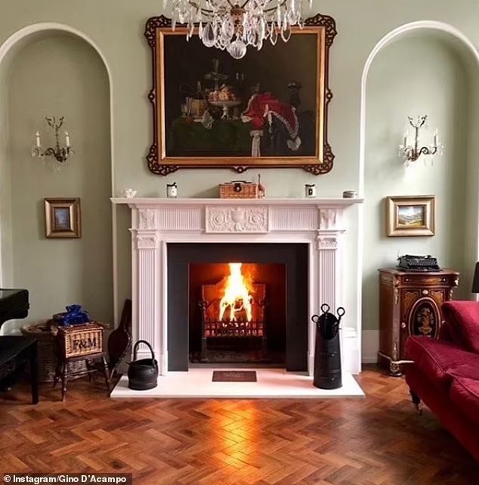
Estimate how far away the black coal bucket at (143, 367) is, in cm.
397.5
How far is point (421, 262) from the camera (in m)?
4.36
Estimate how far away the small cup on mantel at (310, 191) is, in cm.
428.9
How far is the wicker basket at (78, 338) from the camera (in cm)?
395.5
